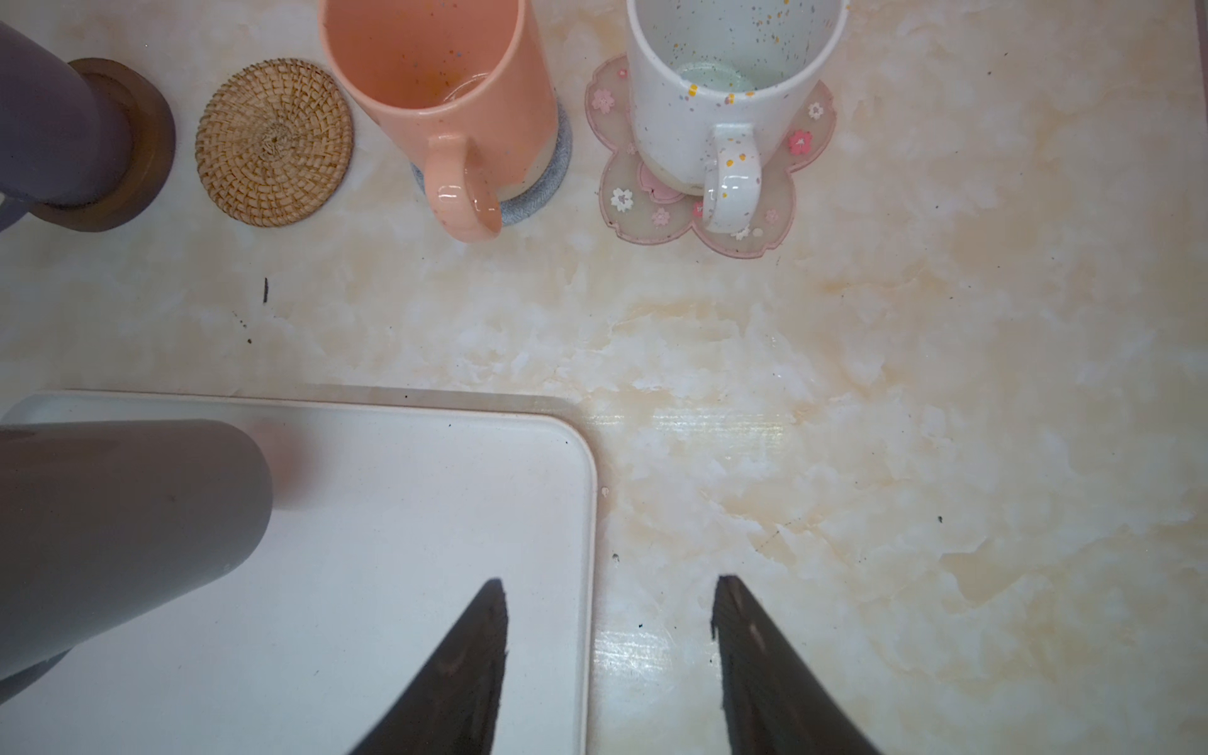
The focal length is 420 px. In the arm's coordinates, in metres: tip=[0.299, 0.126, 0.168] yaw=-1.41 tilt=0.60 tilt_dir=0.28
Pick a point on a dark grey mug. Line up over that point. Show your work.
Dark grey mug: at (131, 523)
Spot straight below the gripper: (626, 489)
Gap right in the image ≈ -0.176 m
Gap up in the image ≈ 0.004 m
Image right, in the arm's axes = (cos(yaw), sin(yaw)) = (cos(-1.41), sin(-1.41)) = (0.160, -0.987)
Image up, in the arm's axes = (-sin(yaw), cos(yaw)) = (0.987, 0.160)
Move = gap right * image right + gap up * image up = -0.176 * (0.160, -0.987) + 0.004 * (0.987, 0.160) = (-0.024, 0.174) m
Goal = tip + move = (0.299, 0.126) + (-0.024, 0.174) = (0.275, 0.300) m
Length of the move = sqrt((-0.024)^2 + 0.174^2) = 0.176 m
Lined up to begin with (within 0.02 m)? 0.176 >= 0.02, so no
